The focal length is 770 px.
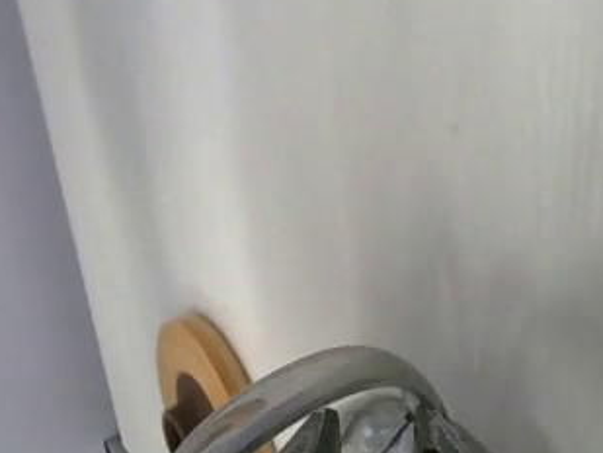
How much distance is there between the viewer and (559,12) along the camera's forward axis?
0.139 meters

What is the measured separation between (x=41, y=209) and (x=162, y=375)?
29.3cm

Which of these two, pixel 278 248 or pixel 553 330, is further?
pixel 278 248

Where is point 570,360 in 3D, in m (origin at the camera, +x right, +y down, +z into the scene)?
(0.057, 0.028, 0.153)

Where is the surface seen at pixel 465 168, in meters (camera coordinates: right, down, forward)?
(0.037, -0.013, 0.172)

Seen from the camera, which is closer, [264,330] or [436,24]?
[436,24]

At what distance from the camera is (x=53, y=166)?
65.4 centimetres

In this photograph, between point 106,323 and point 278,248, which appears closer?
point 278,248

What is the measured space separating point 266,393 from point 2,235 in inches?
21.58

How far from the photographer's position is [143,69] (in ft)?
1.173

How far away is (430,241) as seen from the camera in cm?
19.0

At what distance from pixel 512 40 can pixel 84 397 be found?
633mm

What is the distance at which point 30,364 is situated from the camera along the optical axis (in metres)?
0.676

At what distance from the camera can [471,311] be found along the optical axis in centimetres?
18.1

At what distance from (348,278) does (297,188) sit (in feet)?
0.116

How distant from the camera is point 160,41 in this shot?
1.076ft

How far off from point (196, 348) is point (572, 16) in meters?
0.255

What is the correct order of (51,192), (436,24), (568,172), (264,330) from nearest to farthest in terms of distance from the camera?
(568,172) < (436,24) < (264,330) < (51,192)

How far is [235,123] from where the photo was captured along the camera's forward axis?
282 millimetres

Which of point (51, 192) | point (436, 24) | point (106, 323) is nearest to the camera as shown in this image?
point (436, 24)

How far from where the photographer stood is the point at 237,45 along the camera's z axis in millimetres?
265

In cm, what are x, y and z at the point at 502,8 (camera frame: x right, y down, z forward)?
(4.0, -4.2, 15.2)

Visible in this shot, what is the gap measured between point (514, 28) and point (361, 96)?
0.060 meters
